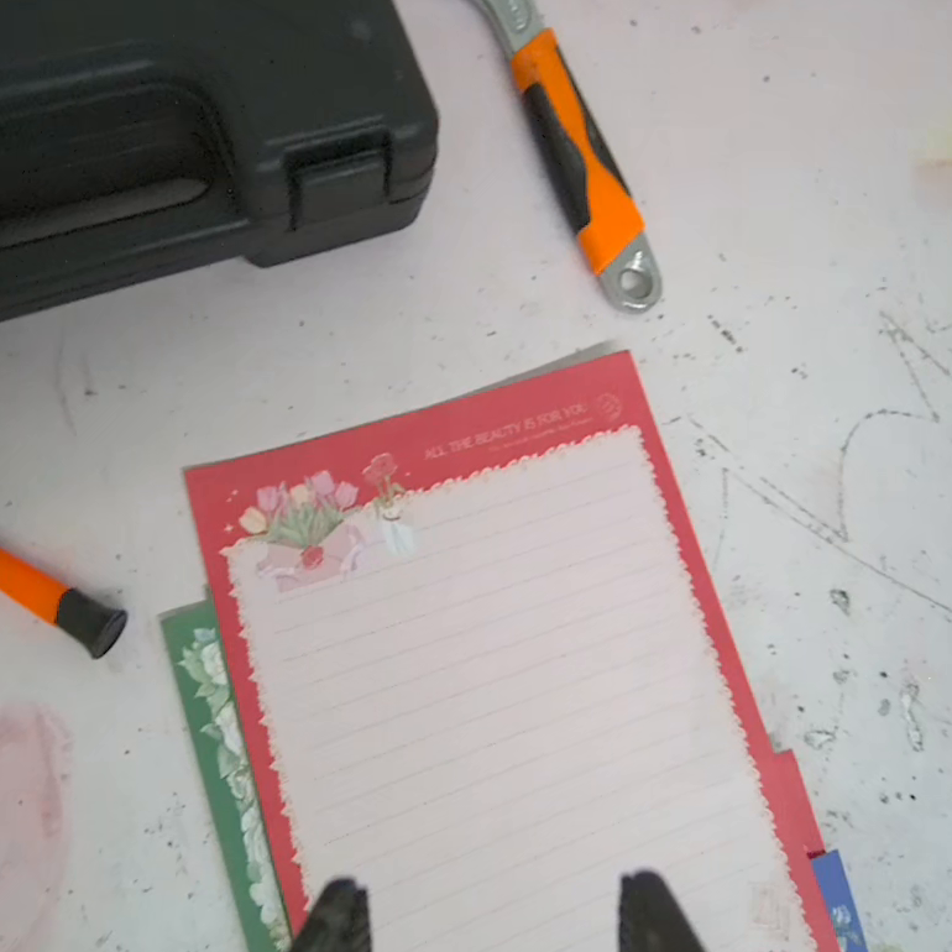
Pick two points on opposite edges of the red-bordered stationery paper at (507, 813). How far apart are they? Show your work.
Physical size ≈ 17.0 cm
Edge pixels: (279, 876), (770, 742)
Size in the image = √((770 − 279)² + (876 − 742)²) = 509 px
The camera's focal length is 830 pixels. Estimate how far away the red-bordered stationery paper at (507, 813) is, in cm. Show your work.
Distance = focal length × physical size ÷ size in the image = 830 × 17.0 ÷ 509 = 27.7 cm
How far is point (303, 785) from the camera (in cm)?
26.4
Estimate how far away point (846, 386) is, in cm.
35.1
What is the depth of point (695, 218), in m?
0.356
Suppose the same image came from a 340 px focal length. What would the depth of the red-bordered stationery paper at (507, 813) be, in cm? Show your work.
Distance = focal length × physical size ÷ size in the image = 340 × 17.0 ÷ 509 = 11.4 cm
